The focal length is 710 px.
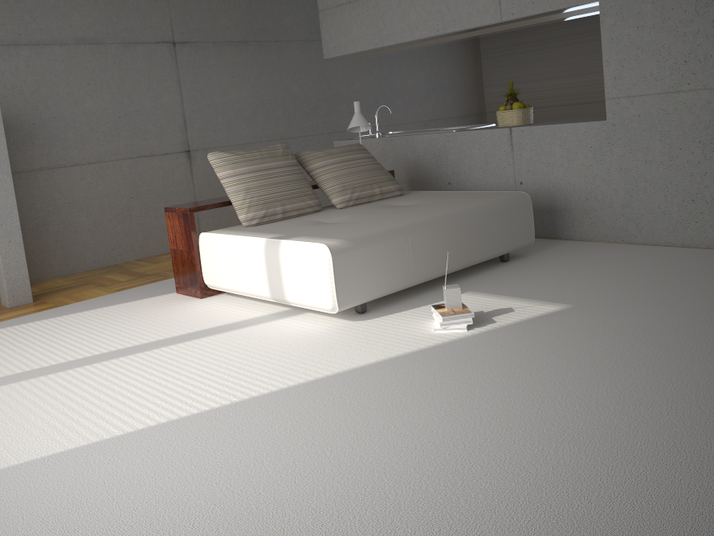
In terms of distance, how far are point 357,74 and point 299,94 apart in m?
1.07

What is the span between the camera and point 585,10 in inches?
238

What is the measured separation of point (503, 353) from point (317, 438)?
118 centimetres

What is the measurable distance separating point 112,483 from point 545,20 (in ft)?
18.2

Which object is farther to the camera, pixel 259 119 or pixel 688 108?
pixel 259 119

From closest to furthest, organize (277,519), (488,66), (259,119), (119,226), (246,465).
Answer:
1. (277,519)
2. (246,465)
3. (119,226)
4. (259,119)
5. (488,66)

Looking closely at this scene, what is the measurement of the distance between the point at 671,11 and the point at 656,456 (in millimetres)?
3858

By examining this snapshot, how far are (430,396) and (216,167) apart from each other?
3.05 m

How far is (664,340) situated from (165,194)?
18.8ft

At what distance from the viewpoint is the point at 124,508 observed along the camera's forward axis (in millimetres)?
2572

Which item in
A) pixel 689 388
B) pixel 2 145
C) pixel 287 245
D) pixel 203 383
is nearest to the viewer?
pixel 689 388

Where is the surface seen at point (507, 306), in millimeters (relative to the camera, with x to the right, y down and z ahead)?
(937, 236, 4455)

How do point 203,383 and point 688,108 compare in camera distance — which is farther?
point 688,108

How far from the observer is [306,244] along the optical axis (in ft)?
14.7

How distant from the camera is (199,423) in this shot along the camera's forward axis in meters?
3.22

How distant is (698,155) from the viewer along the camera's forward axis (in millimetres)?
5246

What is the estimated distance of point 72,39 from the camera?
700cm

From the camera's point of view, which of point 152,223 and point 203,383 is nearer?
point 203,383

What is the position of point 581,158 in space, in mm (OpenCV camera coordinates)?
(1898, -922, 5949)

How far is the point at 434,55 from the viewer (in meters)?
10.6

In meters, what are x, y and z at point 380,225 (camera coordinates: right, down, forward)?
(0.16, -0.29, 4.82)

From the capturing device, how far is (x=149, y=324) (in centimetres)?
498

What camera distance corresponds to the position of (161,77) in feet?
25.2
